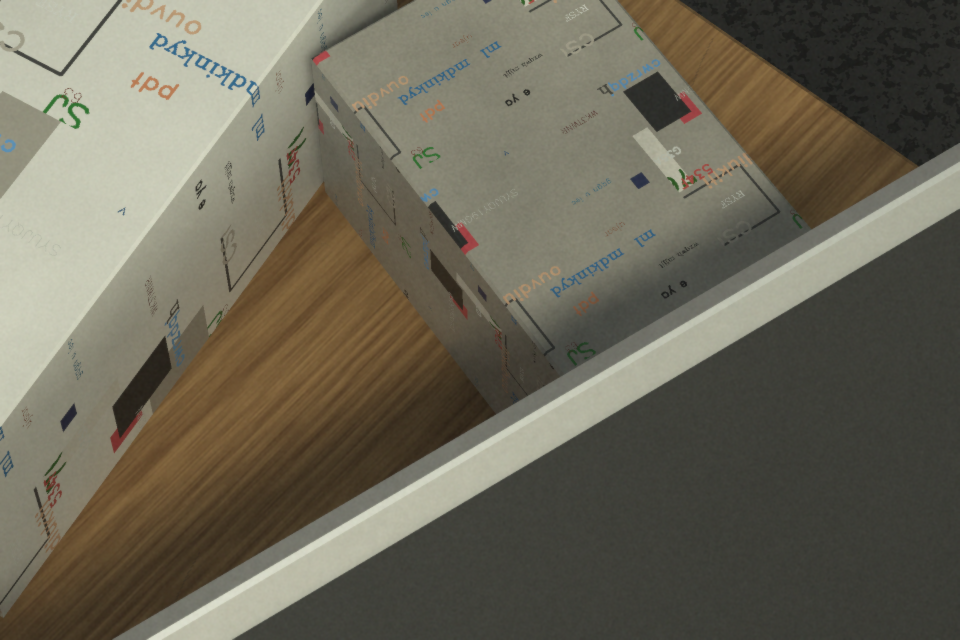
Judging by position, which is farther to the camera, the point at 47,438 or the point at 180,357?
the point at 180,357

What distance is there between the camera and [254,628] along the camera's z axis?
2.052 ft

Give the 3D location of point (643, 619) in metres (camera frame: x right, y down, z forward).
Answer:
(0.033, 0.060, 0.667)

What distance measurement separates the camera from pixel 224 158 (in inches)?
31.46

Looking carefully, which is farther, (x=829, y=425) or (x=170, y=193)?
(x=170, y=193)

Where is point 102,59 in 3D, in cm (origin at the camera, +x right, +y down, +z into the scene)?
(-9.1, -6.3, 80.0)

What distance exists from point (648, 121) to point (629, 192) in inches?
0.81

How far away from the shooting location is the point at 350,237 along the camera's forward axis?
2.829ft

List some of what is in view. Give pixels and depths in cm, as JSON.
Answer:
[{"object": "box", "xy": [535, 179], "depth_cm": 79.5}]

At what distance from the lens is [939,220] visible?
0.667m

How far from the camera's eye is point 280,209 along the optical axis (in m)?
0.851

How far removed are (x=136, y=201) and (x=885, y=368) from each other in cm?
19.8

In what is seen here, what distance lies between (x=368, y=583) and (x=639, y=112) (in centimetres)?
20.6

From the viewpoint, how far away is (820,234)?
65.9 centimetres

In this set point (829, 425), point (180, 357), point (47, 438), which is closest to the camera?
point (829, 425)

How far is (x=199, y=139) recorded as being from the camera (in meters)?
0.789

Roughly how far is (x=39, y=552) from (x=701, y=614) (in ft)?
0.674

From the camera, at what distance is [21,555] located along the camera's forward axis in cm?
80.2
